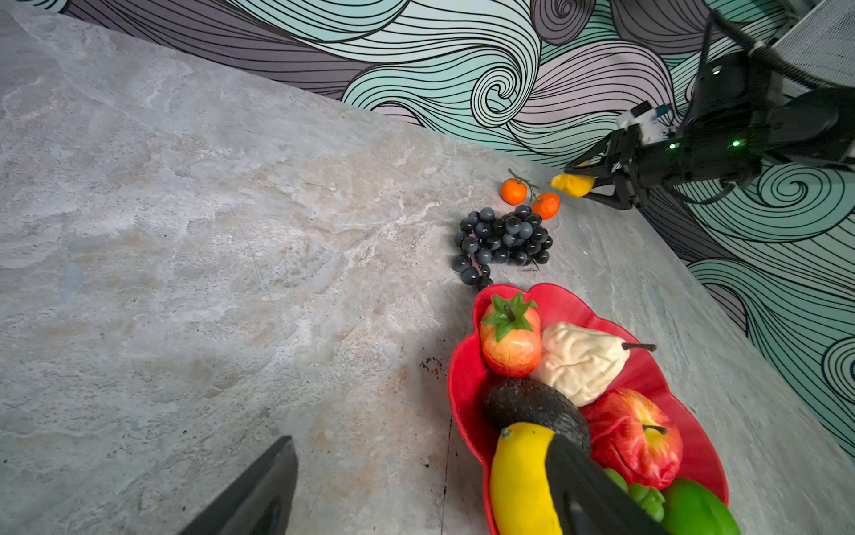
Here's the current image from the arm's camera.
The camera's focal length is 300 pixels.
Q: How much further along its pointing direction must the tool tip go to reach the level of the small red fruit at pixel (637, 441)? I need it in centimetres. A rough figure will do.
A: 8cm
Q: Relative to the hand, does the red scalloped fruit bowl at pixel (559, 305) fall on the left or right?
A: right
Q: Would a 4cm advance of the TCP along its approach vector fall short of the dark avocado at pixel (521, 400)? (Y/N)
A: Y
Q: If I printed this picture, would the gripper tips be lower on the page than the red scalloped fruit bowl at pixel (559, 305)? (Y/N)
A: Y
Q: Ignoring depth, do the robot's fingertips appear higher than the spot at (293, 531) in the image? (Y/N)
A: Y
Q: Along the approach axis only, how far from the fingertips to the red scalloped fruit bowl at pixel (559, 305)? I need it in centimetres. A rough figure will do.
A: 21cm
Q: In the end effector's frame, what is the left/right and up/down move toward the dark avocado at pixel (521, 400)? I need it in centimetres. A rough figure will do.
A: right: 8cm and down: 10cm
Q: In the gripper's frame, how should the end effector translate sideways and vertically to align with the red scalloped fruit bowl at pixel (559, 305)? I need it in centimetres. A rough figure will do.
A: right: 15cm and down: 9cm
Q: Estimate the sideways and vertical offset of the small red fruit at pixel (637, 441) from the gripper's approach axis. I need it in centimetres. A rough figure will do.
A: right: 16cm and down: 11cm
